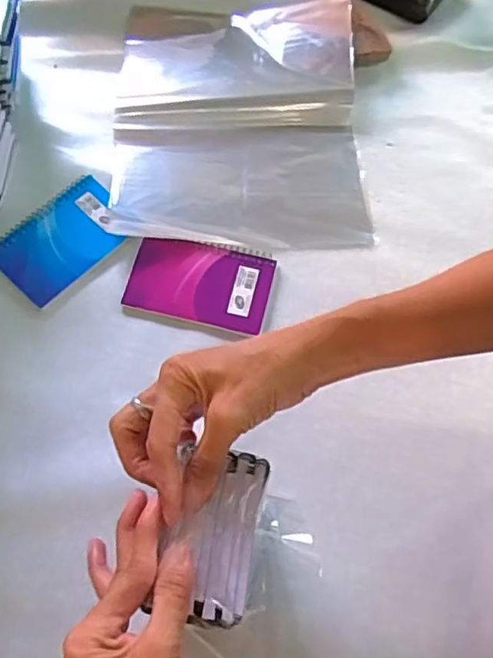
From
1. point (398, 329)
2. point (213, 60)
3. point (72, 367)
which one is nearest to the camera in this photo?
point (398, 329)

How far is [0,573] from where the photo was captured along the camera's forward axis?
1.522 feet

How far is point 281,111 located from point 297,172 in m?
0.079

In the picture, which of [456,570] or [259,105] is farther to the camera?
[259,105]

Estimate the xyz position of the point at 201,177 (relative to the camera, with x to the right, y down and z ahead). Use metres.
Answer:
(-0.049, -0.159, 0.626)

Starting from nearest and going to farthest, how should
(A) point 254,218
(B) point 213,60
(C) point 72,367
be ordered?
(C) point 72,367 → (A) point 254,218 → (B) point 213,60

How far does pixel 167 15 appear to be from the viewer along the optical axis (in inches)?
27.63

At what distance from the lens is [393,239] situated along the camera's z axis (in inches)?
23.81

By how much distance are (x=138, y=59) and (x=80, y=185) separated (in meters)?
0.178

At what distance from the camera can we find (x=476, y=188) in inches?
25.10

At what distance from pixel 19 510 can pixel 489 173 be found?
56.3cm

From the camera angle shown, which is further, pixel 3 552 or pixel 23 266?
pixel 23 266

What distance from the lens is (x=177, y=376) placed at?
353 millimetres

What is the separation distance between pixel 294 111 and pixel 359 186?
0.366ft

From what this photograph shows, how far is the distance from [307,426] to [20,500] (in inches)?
9.60

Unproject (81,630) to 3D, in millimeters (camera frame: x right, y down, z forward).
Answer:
(-85, 154, 307)

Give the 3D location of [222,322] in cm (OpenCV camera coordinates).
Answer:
(-2.3, -0.6, 55.2)

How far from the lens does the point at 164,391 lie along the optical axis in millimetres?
352

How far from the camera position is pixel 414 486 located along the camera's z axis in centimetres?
50.6

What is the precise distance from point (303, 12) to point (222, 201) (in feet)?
0.868

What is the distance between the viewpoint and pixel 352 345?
0.357 meters

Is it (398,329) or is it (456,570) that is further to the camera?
(456,570)

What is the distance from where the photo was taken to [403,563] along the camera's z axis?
484 millimetres
